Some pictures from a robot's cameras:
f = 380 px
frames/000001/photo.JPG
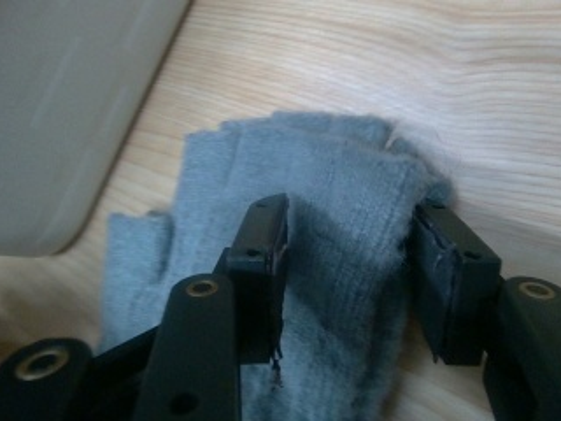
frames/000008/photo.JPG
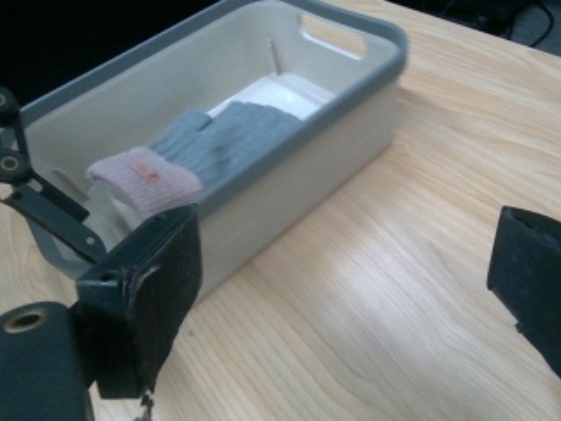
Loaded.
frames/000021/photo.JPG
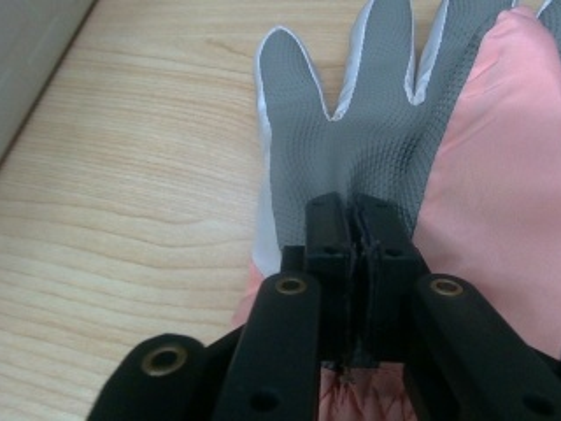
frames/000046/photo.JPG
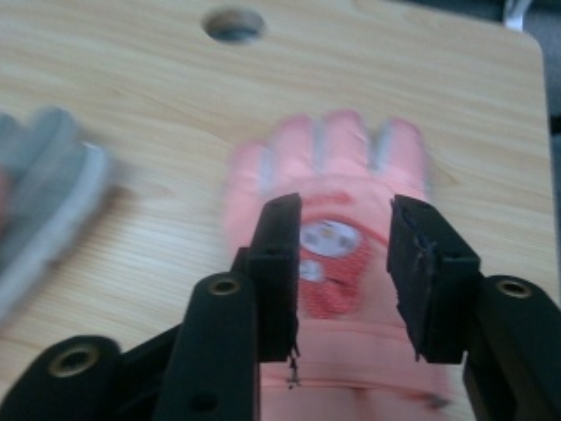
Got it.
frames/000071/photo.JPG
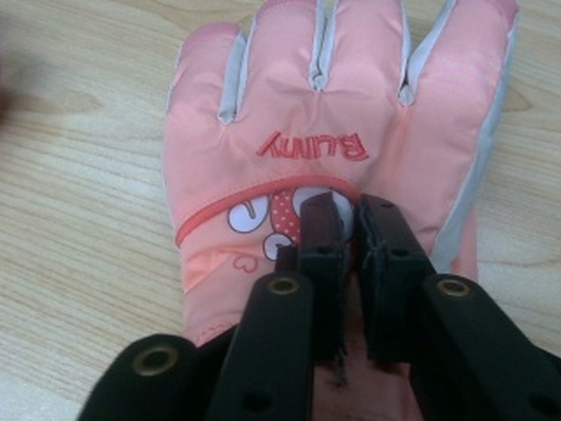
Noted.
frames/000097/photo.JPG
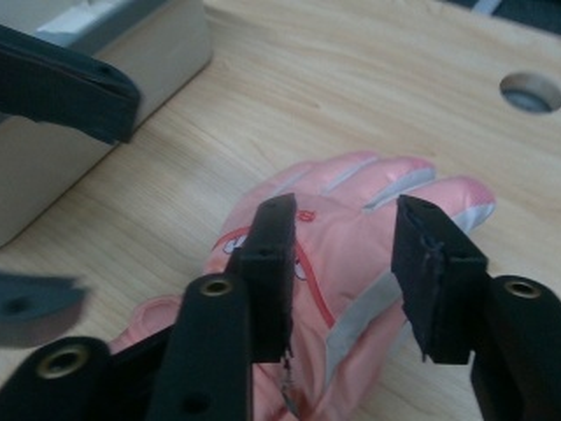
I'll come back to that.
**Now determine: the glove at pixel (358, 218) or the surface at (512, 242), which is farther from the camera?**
the surface at (512, 242)

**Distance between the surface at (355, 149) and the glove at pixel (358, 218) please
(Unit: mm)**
Estimated: 141 millimetres.

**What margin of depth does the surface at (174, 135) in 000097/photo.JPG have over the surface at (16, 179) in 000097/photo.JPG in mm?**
The surface at (174, 135) in 000097/photo.JPG is farther by 59 millimetres.

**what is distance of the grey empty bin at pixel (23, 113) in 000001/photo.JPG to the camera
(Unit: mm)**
The camera is 144 millimetres from the grey empty bin at pixel (23, 113) in 000001/photo.JPG.

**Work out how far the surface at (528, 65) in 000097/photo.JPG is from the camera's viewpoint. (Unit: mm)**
309 millimetres.

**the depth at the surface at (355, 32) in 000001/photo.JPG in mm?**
Its depth is about 137 millimetres.

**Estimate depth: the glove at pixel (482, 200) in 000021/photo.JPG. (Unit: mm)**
108 millimetres.

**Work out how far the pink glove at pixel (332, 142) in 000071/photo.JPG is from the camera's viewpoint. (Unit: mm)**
It's roughly 102 millimetres from the lens.

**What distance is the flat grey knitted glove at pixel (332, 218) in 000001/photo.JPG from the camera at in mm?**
Around 93 millimetres.

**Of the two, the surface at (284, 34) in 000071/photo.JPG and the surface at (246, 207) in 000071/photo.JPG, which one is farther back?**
The surface at (284, 34) in 000071/photo.JPG is the farther one.

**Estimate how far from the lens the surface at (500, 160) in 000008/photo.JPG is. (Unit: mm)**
285 millimetres or so.

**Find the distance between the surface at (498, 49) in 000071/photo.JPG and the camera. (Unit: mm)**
Approximately 110 millimetres.

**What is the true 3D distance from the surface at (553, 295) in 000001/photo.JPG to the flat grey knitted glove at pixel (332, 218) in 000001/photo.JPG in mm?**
Best guess: 48 millimetres.

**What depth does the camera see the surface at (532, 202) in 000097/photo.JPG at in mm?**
The depth is 242 millimetres.

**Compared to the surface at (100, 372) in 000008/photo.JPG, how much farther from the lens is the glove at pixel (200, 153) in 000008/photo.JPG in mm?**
Just about 241 millimetres.

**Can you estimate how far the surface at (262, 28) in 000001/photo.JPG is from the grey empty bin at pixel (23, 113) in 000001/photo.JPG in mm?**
That's roughly 96 millimetres.

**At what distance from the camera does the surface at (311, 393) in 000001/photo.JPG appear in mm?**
It's roughly 88 millimetres from the lens.

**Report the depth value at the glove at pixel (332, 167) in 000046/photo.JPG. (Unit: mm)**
About 182 millimetres.

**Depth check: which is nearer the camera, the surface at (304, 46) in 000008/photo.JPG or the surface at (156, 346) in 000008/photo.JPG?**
The surface at (156, 346) in 000008/photo.JPG is nearer the lens.

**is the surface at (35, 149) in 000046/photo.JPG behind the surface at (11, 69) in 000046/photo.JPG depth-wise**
no

